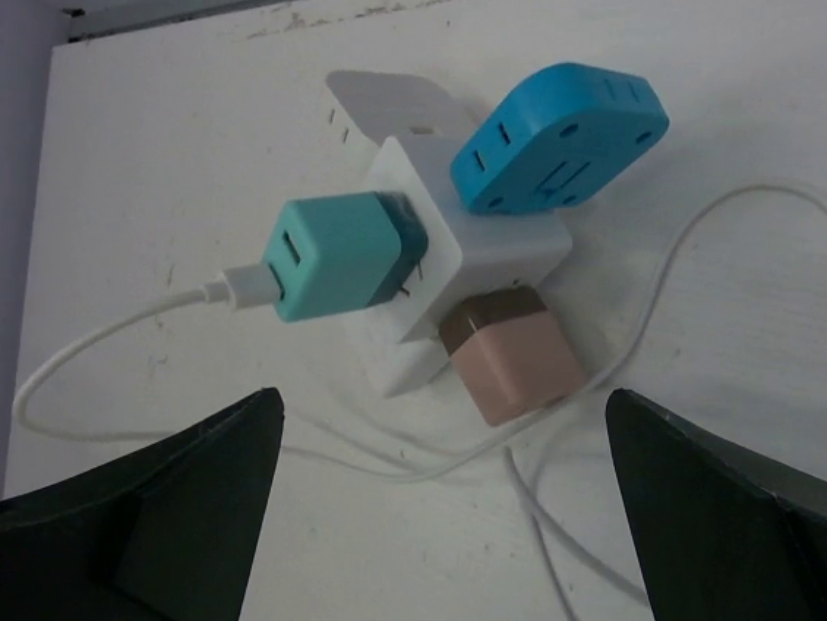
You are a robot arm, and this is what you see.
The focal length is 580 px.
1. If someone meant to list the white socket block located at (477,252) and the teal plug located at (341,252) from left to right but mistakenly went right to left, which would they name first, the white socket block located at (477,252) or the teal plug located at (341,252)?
the white socket block
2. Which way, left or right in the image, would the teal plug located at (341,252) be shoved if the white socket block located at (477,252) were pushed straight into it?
left
